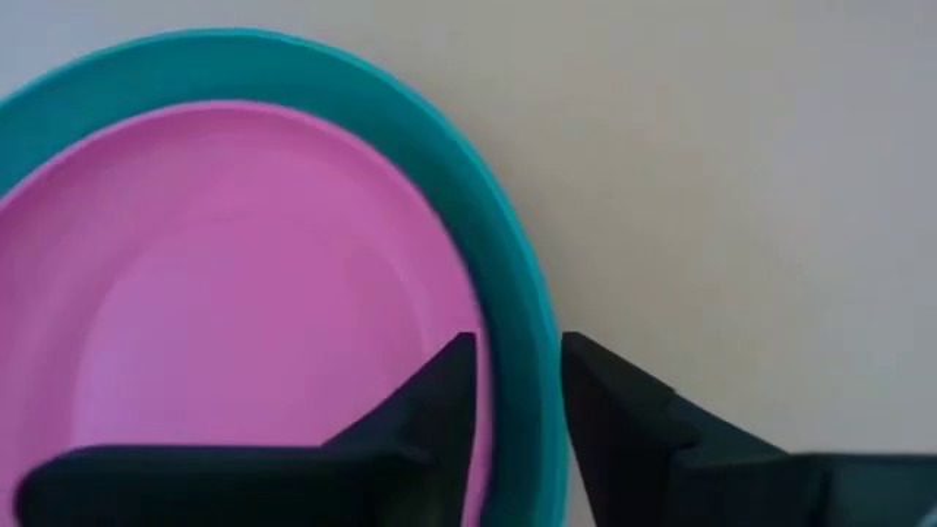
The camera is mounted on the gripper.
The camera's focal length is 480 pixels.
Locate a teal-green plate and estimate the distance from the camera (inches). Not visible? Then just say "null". (520, 294), 5.1 inches
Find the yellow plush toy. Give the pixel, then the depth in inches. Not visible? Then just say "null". null
